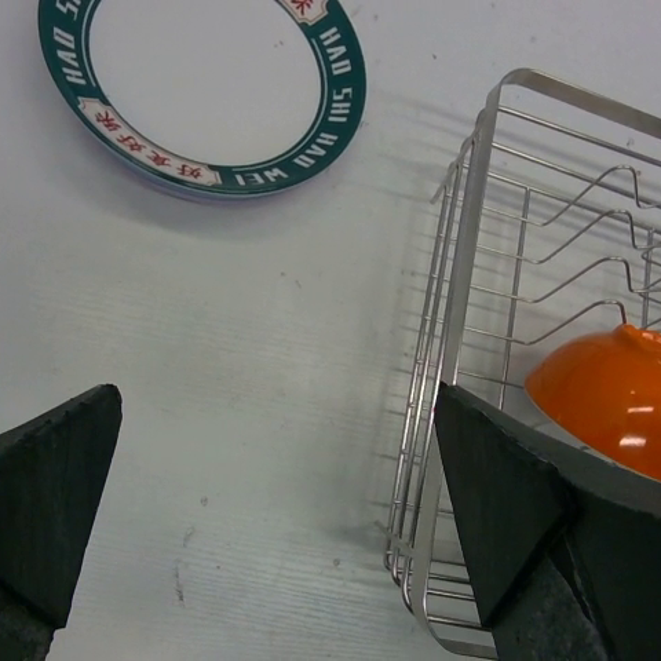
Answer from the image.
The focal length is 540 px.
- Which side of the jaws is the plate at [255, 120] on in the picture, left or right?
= left
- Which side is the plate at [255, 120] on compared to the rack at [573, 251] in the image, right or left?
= left
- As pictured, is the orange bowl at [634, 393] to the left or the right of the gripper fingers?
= right
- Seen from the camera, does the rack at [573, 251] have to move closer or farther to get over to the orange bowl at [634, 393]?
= closer
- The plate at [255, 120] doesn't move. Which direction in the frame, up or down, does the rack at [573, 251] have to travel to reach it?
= up
